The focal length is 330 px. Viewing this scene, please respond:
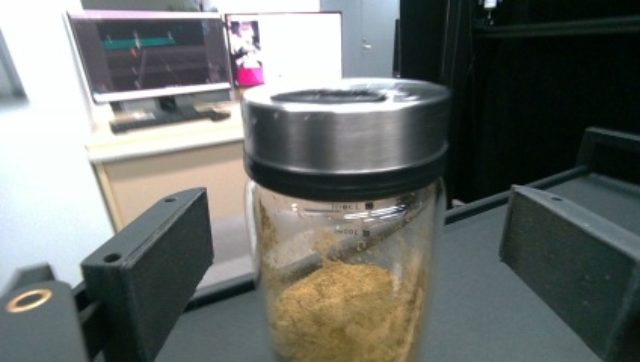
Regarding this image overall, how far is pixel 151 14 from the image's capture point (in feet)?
4.453

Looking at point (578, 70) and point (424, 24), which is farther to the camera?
point (424, 24)

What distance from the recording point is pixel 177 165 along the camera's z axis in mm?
1295

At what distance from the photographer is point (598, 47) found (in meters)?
1.005

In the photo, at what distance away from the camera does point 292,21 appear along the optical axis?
1.655m

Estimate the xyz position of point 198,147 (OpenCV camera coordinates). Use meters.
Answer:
(-0.486, -0.136, 1.307)

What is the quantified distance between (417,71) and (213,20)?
945 millimetres

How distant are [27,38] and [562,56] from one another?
168.9cm

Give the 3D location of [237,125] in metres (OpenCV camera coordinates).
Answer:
(-0.342, -0.229, 1.360)

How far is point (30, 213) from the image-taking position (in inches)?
43.98

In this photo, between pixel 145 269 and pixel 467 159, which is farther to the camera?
pixel 467 159

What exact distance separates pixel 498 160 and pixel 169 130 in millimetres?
1380

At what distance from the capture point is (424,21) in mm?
1310

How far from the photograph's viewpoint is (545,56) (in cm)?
115.5

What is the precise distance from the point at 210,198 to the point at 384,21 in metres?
3.526

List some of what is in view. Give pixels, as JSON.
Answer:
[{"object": "steel-lidded jar", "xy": [343, 227]}]

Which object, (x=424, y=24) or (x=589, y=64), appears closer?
(x=589, y=64)

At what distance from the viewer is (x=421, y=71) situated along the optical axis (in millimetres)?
1384
